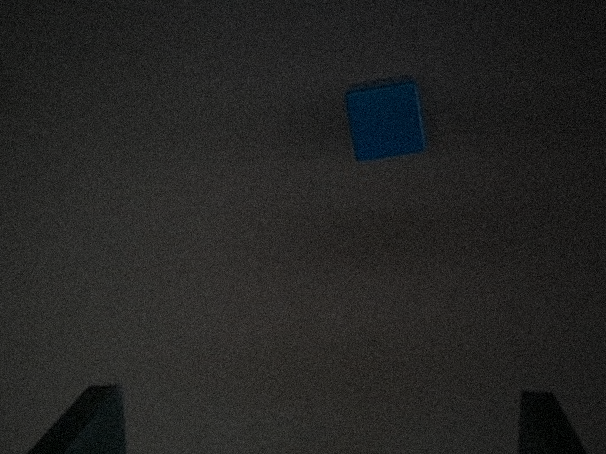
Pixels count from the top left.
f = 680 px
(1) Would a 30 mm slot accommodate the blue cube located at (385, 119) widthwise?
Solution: No
